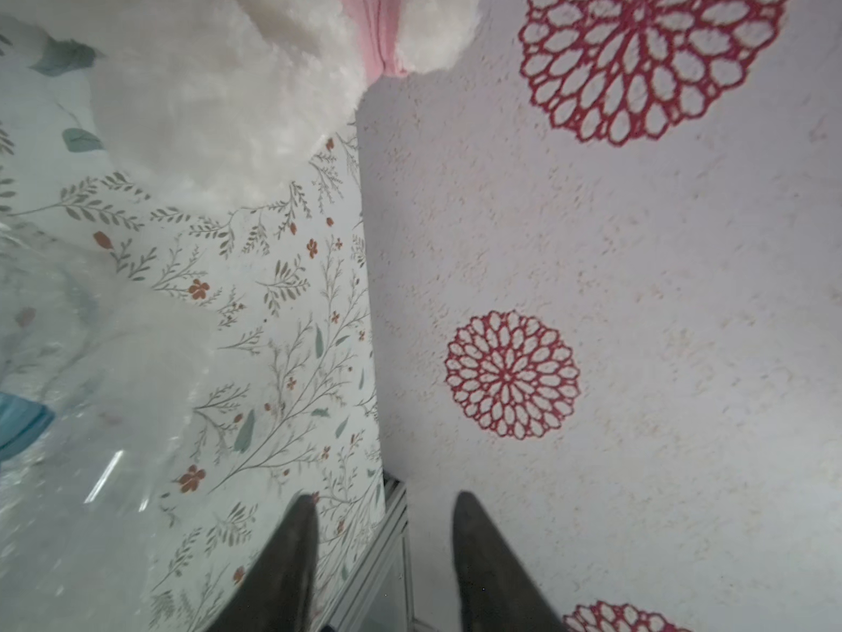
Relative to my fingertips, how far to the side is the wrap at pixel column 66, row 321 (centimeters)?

16.5 to the left

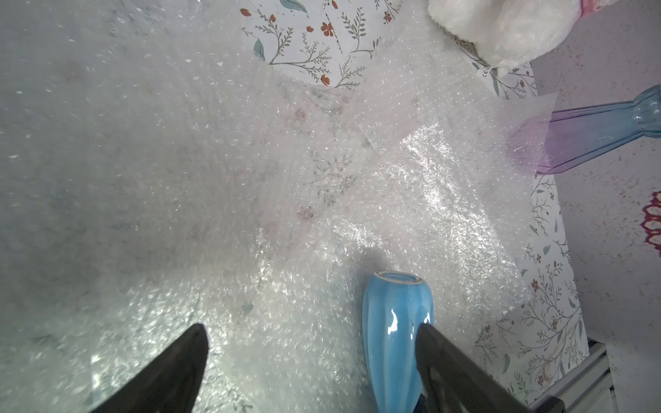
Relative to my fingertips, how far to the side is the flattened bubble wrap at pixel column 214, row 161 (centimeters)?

8.2 to the left

